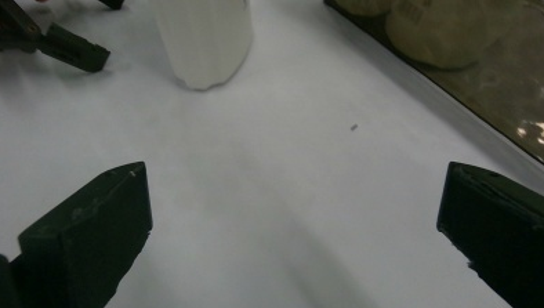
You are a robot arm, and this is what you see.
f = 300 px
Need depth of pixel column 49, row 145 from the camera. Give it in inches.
Roughly 7.9 in from the viewpoint.

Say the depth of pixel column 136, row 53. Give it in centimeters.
It's 24.6 cm away.

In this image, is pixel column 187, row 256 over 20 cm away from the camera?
No.

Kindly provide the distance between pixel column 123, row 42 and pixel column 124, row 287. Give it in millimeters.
My estimate is 200 mm.

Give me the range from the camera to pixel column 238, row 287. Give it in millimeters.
Around 153 mm.

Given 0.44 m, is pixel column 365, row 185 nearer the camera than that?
Yes.

